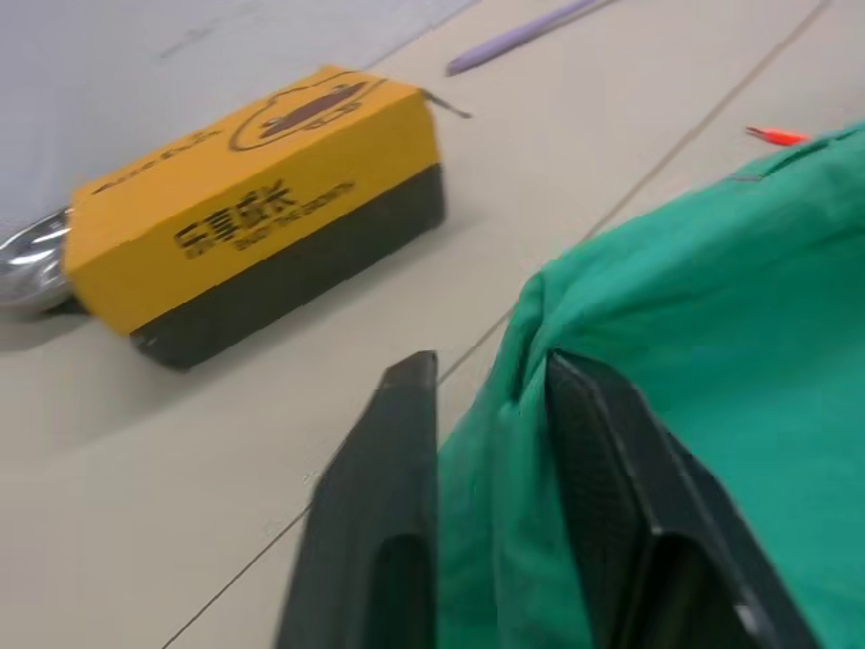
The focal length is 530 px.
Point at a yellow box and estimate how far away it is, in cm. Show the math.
Position in the image: (245, 223)
Edges: (82, 303), (435, 130)
Span in the image = √((435 - 82)² + (303 - 130)²) = 393 px
Actual span ≈ 20.3 cm
Depth = focal length × actual span / span in the image = 530 × 20.3 / 393 = 27.4 cm
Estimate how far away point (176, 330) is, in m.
0.284
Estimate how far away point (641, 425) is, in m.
0.068
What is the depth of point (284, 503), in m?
0.223
